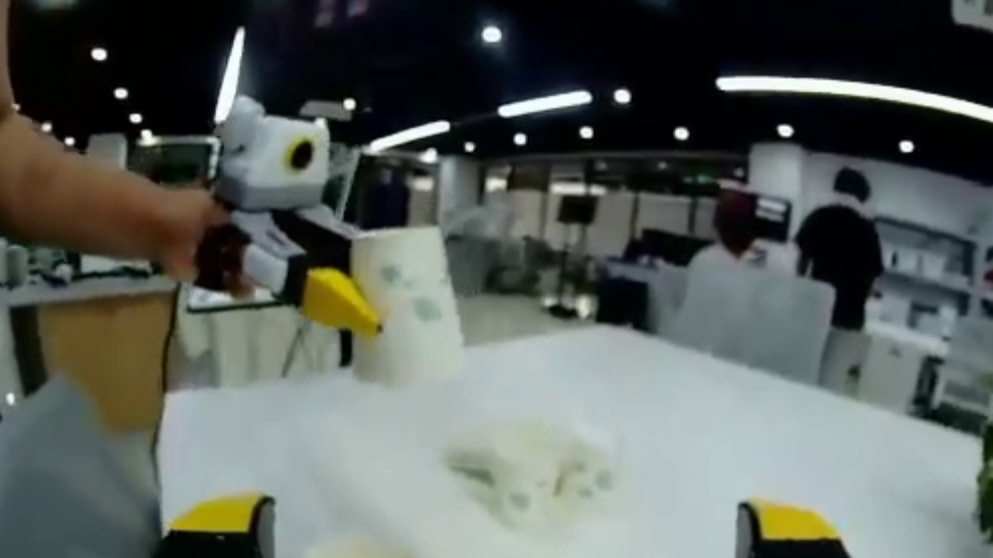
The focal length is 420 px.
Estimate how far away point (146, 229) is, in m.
0.229
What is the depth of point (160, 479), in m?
0.339
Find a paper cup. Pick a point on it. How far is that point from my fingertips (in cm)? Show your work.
Where the fingertips would meet: pixel (533, 491), depth ≈ 12.8 cm
Paper cup: pixel (396, 263), depth ≈ 21.5 cm
Forward = object depth − fingertip depth = 21.5 − 12.8 = 8.7 cm
Right of the fingertips ≈ -6.4 cm
Down from the fingertips ≈ -8.4 cm
Distance = √(forward² + right² + down²) = √(8.7² + (-6.4)² + (-8.4)²) = 13.7 cm
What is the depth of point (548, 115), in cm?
512.5
